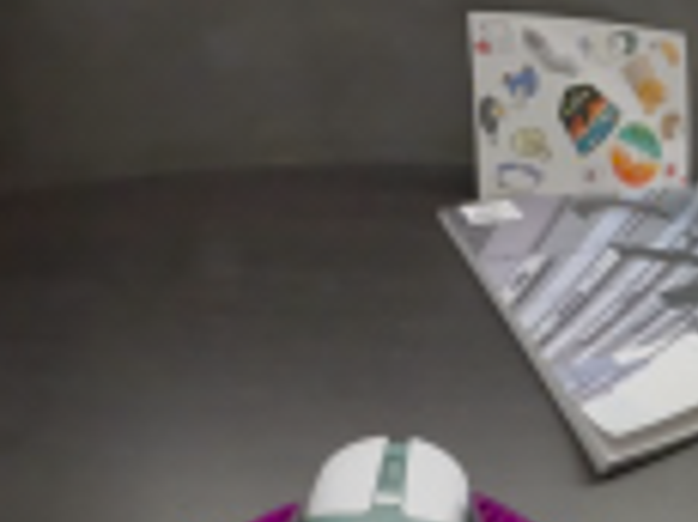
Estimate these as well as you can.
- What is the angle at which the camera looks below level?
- 33°
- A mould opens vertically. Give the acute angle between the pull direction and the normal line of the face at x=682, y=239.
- 0°
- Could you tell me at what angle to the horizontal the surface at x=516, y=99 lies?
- 74°
